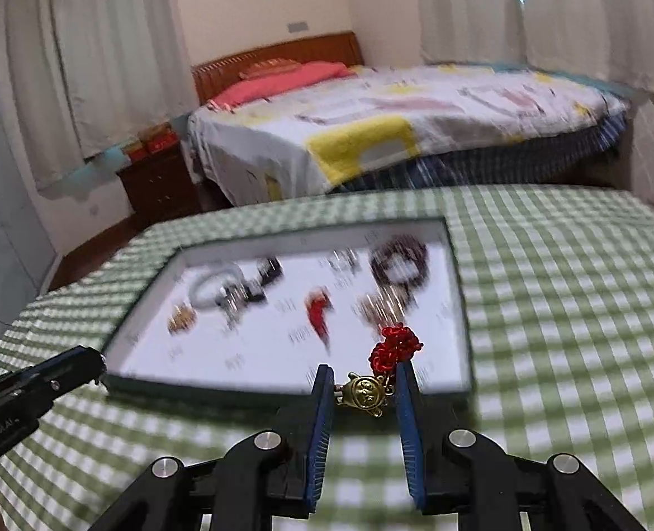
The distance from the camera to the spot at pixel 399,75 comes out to 1.604 m.
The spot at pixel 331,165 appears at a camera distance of 0.581 m.
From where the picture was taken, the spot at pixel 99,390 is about 0.283 m away.
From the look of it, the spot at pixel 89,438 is 0.233 m from the camera.
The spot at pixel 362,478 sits 0.174 m from the camera.
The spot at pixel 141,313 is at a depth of 0.346 m.
